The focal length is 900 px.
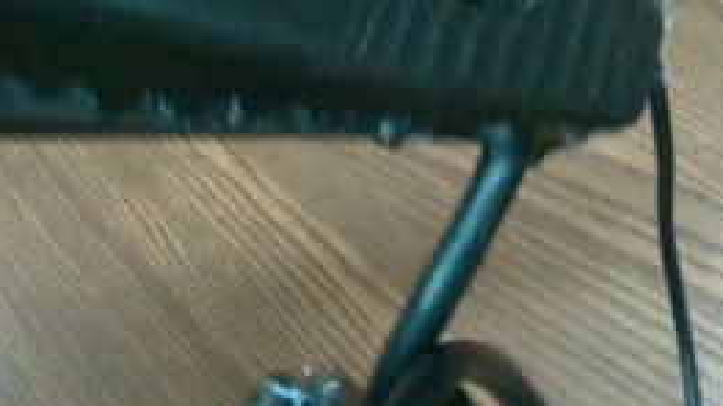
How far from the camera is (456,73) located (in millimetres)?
78

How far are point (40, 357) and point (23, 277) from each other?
0.159 feet

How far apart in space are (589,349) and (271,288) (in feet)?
0.485

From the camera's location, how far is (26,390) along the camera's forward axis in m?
0.445

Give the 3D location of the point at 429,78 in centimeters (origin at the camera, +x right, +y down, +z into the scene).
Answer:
(0.6, -1.1, 7.6)

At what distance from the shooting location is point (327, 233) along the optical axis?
0.435 meters

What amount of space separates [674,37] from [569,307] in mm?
148

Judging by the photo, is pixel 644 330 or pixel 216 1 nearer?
pixel 216 1

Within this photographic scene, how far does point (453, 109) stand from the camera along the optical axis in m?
0.082

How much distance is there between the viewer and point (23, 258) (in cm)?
48.2

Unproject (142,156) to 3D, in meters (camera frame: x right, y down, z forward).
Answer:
(-0.119, -0.026, 0.489)

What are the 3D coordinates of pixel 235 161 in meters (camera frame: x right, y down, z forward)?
(-0.065, -0.022, 0.470)

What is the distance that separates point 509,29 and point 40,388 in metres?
0.412

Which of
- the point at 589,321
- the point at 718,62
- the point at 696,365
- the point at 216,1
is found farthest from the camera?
the point at 718,62

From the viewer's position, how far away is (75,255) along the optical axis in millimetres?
473

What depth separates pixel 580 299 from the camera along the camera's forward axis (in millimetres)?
384

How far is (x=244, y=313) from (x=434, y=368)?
0.344m

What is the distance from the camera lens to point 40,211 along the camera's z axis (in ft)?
1.620

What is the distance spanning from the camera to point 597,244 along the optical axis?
0.393m

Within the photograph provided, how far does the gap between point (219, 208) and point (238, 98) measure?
0.388m

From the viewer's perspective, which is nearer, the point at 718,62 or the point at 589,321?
the point at 589,321

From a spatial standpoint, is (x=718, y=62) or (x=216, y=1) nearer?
(x=216, y=1)

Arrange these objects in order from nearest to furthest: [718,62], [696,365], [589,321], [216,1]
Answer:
[216,1], [696,365], [589,321], [718,62]
